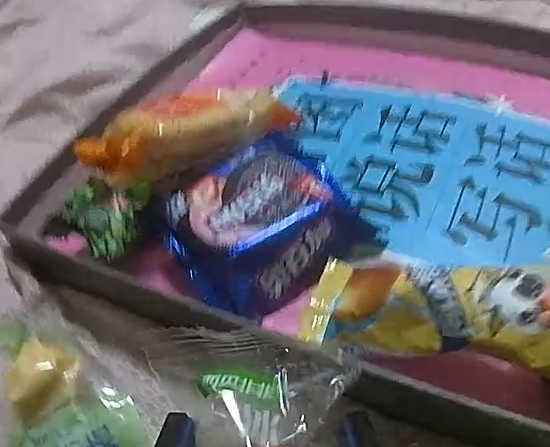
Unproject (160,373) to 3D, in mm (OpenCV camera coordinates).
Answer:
(-40, 51, 158)

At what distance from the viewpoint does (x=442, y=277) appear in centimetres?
12.3

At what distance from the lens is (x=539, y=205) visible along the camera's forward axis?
17.8 cm

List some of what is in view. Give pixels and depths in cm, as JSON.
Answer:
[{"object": "orange packet", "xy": [181, 130], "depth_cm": 18.5}]

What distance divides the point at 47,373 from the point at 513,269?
149 mm

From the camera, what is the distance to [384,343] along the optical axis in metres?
0.130

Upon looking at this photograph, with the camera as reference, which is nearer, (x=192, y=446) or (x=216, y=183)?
(x=192, y=446)

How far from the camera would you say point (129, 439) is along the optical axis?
0.140 m

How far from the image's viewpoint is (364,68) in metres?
0.274

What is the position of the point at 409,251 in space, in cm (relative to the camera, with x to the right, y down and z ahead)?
(5.0, 1.0, 17.4)

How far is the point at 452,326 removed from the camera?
0.115 m

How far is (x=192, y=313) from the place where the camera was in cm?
14.3

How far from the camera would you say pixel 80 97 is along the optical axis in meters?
0.327

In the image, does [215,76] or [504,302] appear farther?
[215,76]

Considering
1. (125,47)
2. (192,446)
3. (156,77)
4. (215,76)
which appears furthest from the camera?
(125,47)

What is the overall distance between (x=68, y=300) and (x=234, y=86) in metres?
0.165

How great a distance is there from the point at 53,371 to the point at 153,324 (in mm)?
41

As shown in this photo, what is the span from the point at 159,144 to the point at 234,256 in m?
0.058
